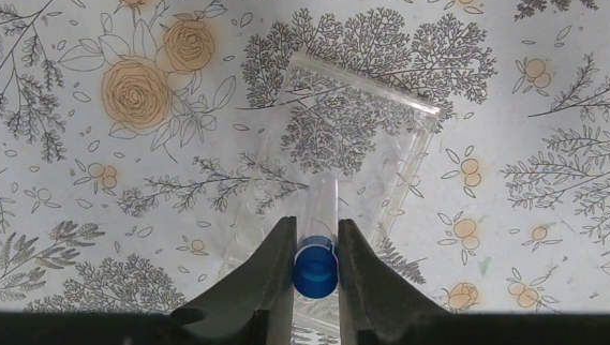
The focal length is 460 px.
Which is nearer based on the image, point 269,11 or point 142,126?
point 269,11

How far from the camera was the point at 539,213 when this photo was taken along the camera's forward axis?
0.838 feet

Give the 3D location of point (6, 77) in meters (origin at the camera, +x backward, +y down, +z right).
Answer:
(-0.258, -0.052, -0.164)

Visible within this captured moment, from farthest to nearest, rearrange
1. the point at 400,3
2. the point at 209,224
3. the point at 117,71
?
1. the point at 209,224
2. the point at 117,71
3. the point at 400,3

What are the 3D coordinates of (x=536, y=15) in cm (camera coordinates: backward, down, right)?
(-22.7, -8.0, 11.8)

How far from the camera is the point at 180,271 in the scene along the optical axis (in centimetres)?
28.3

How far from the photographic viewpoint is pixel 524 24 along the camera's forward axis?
22.9cm

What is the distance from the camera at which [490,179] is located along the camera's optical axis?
0.828 feet

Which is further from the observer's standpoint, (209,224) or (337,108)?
(209,224)

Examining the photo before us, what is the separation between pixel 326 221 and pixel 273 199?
0.03 metres

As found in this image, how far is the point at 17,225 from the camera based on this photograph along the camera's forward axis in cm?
28.3

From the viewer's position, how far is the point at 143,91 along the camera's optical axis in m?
0.25

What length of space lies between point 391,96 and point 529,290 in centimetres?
14.4

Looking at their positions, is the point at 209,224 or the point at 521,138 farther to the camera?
the point at 209,224

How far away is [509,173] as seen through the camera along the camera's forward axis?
0.25 metres

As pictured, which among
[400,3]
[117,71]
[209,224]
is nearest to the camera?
[400,3]

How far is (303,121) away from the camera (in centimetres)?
25.1

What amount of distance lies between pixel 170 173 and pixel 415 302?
20.9 cm

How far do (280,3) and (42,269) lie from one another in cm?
21.6

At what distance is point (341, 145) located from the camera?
25.3cm

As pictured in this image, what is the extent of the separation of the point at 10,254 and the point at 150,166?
11.0 cm

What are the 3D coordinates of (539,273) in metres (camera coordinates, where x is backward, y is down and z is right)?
(-0.265, 0.060, 0.139)

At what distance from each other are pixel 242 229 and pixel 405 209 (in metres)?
0.10
